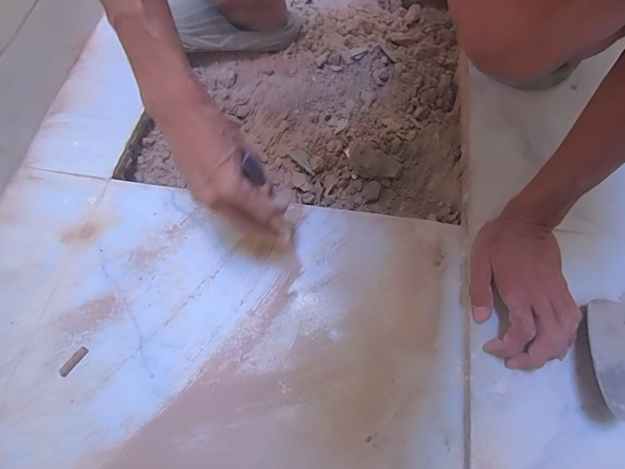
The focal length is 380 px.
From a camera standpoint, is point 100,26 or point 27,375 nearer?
point 27,375

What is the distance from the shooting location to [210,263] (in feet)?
1.599

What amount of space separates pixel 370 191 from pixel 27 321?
1.522 feet

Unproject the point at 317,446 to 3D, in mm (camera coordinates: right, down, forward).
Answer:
(6, 218, 393)

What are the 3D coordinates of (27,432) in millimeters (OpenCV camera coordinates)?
(-297, 207, 412)

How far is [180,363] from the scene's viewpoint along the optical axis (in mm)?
437

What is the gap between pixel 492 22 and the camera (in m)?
0.197

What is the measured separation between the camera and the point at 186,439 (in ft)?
1.319

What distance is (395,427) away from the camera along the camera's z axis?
392 millimetres

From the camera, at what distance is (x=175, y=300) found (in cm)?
47.1

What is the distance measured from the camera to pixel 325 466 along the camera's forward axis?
385 mm

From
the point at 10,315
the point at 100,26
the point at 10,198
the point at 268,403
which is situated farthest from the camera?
the point at 100,26

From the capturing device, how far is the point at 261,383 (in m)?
0.423

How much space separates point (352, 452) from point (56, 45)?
2.402ft

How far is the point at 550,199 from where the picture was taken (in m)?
0.382

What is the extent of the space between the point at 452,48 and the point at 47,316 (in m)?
0.760

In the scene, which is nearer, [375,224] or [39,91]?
[375,224]

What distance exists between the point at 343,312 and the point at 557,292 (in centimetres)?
22.9

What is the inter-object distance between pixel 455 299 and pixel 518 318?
9.1 centimetres

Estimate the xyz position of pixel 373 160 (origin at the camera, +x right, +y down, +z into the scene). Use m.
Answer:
(0.089, -0.107, 0.543)

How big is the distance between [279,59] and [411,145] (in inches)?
11.95

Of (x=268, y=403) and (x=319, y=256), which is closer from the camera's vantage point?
(x=268, y=403)

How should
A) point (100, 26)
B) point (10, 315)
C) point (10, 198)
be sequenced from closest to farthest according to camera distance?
point (10, 315) → point (10, 198) → point (100, 26)
